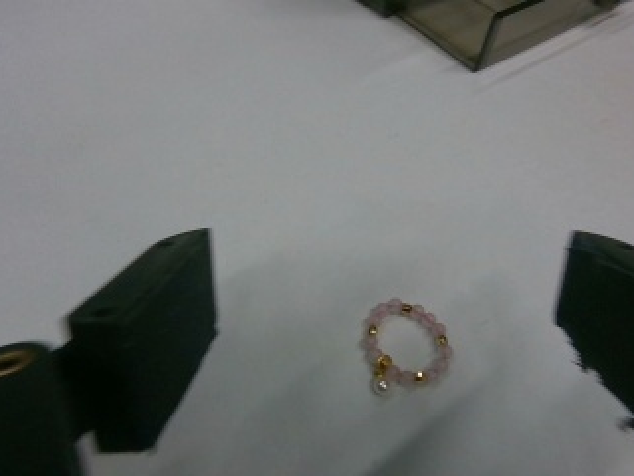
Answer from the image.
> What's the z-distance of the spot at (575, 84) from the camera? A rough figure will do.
22 centimetres
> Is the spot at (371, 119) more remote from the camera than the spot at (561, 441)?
Yep
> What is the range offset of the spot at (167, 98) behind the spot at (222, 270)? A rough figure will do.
6 centimetres
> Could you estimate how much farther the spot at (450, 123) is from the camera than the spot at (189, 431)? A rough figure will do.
7 centimetres
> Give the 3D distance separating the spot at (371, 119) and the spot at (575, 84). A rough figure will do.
11 centimetres
